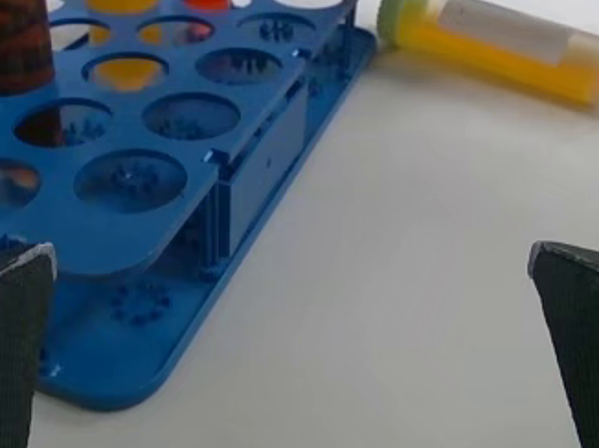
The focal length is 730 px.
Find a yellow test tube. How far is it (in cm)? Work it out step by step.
Pixel: (441, 26)
Opposite edges: (499, 80), (522, 13)
Apparent size = √((522 - 499)² + (80 - 13)²) = 71 px
Actual size ≈ 3.0 cm
Depth = focal length × actual size / apparent size = 730 × 3.0 / 71 = 30.8 cm
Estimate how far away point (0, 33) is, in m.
0.206
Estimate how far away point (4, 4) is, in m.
0.201
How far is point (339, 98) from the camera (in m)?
0.299
